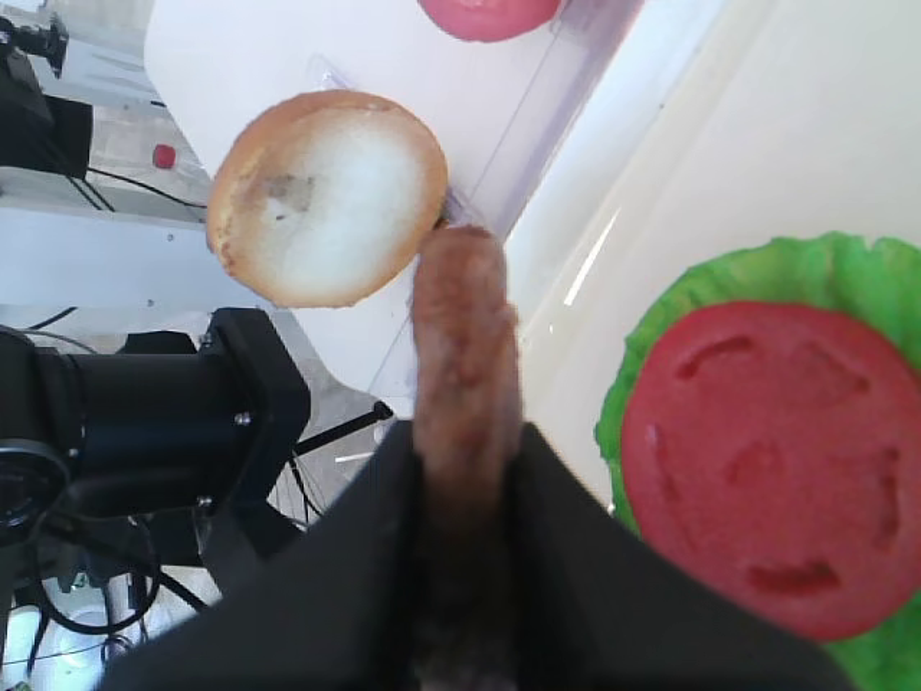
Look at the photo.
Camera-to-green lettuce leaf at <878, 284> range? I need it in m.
0.168m
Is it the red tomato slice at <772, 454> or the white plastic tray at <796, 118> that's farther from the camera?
the white plastic tray
